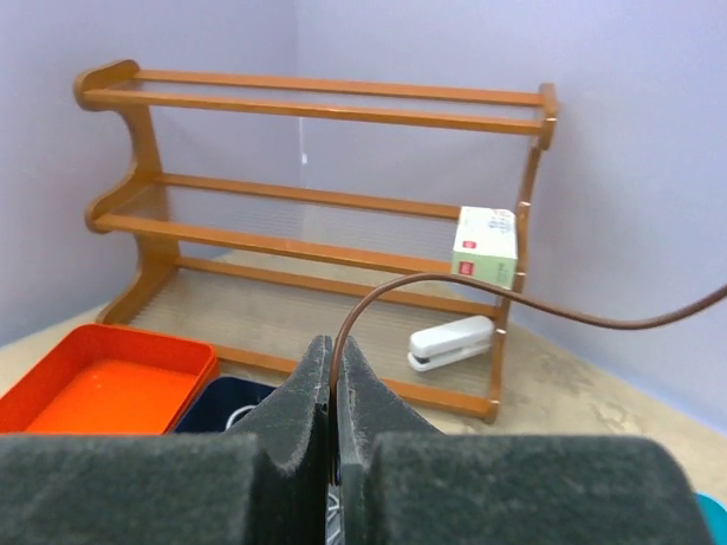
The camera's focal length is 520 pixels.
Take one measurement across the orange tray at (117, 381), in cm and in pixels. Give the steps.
Physical span ≈ 20.8 cm
Opposite edges: (11, 388), (217, 371)
Apparent span = √((217 - 11)² + (388 - 371)²) = 207 px
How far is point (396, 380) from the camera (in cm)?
59.7
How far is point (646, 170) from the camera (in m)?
0.49
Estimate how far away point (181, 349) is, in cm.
58.3
